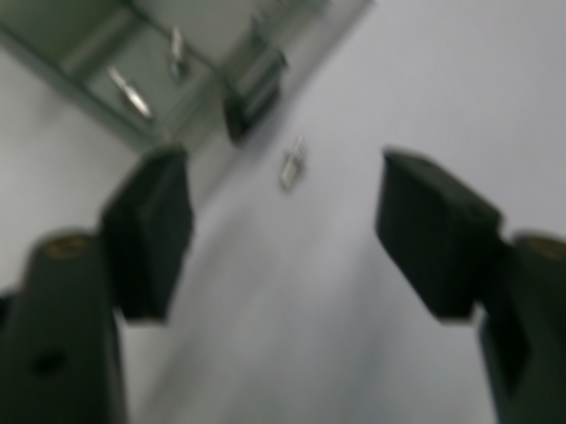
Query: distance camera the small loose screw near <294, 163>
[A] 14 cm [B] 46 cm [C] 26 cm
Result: A
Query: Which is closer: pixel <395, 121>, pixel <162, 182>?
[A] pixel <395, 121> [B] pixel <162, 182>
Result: B
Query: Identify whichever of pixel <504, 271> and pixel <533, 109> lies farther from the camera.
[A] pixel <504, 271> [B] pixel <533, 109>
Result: B
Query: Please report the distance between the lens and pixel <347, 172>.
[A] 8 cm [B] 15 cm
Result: B
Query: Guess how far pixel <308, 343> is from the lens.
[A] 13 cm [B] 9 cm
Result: A
